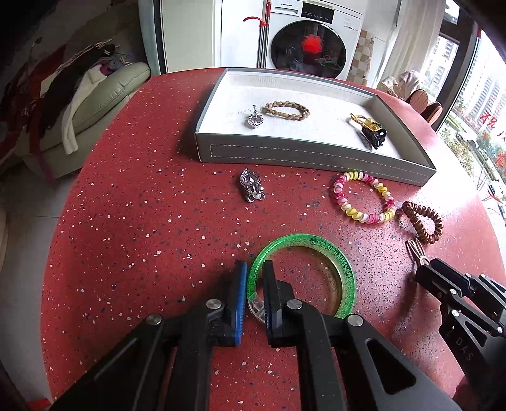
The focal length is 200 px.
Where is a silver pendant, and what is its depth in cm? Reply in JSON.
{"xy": [251, 185], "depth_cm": 16.3}
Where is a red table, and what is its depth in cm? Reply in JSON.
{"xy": [142, 221], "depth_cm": 14.7}
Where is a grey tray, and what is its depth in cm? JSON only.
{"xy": [316, 155], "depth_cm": 16.9}
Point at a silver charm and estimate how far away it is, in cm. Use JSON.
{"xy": [255, 119], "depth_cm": 21.4}
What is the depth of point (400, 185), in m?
0.191
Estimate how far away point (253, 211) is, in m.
0.157
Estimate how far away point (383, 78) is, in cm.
82.4
